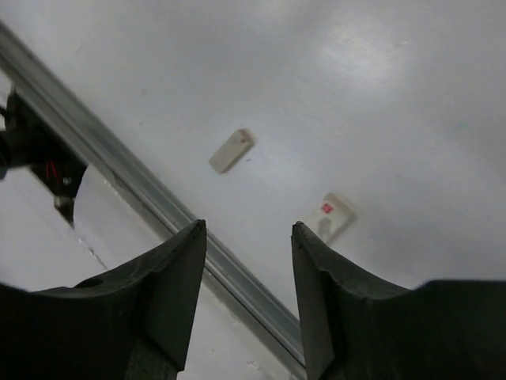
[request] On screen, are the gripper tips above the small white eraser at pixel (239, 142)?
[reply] no
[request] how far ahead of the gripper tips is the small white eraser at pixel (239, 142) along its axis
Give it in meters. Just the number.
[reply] 0.162
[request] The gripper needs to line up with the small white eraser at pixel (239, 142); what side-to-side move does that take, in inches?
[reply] left by 0.6
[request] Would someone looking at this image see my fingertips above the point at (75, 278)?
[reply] yes
